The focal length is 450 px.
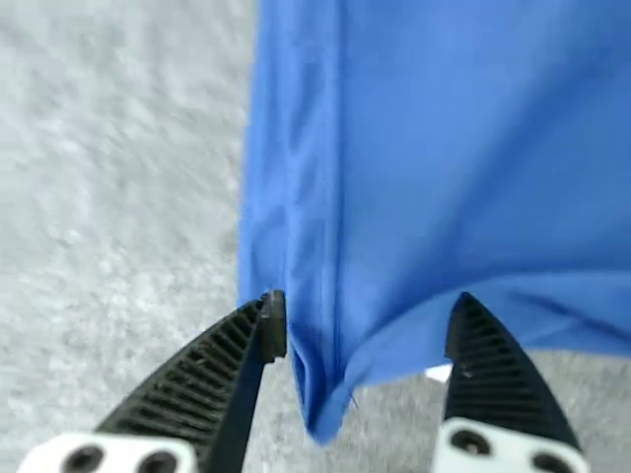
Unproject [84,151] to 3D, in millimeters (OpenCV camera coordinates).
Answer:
(-74, -27, 152)

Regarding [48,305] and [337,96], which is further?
[48,305]

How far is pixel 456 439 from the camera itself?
75 mm

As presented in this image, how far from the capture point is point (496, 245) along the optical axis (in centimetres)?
13.3

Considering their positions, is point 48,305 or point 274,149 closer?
point 274,149

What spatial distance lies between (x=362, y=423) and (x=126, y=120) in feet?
0.479

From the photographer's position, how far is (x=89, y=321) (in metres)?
0.170

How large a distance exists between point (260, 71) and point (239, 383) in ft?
0.295

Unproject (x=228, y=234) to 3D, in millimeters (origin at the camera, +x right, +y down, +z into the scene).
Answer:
(-27, 1, 160)

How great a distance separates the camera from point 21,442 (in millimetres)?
186

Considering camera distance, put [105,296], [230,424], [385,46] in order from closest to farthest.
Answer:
[230,424] < [385,46] < [105,296]

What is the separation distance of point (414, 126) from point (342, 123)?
0.020 metres

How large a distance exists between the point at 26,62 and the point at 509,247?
161mm

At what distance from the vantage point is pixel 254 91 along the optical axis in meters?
0.141

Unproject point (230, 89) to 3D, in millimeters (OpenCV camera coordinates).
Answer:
(-24, -46, 146)

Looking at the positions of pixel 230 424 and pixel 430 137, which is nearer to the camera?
pixel 230 424

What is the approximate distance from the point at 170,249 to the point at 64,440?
9.4cm

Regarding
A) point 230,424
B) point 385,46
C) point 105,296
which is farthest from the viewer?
point 105,296

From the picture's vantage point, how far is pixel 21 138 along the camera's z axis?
15.1cm

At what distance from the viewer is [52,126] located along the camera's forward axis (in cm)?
15.0

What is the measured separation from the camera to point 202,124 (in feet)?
0.490

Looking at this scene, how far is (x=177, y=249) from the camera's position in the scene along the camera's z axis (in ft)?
0.532

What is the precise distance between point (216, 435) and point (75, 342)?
119 mm
